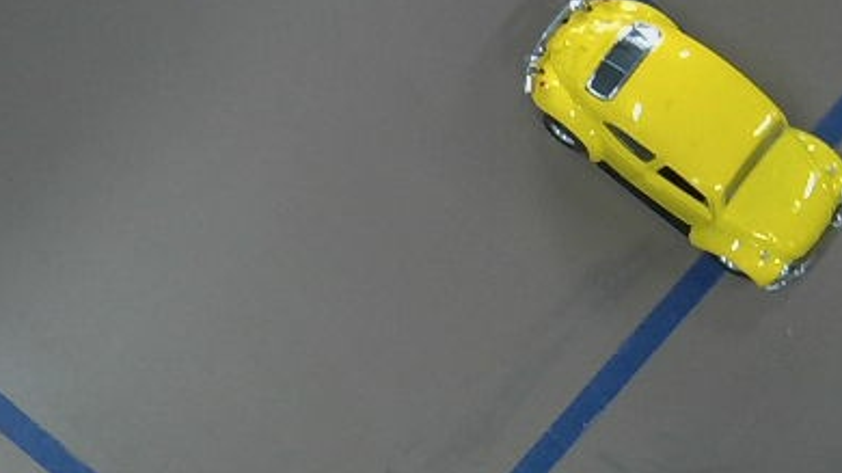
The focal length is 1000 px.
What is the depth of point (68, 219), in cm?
33.0
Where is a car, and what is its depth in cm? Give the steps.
Location: (627, 89)
Edges: (549, 29), (824, 241)
Size in the image = √((824 − 549)² + (241 − 29)²) = 347 px
Physical size ≈ 11.1 cm
Depth = focal length × physical size / size in the image = 1000 × 11.1 / 347 = 32.0 cm
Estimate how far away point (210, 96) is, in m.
0.329
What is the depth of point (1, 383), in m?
0.333
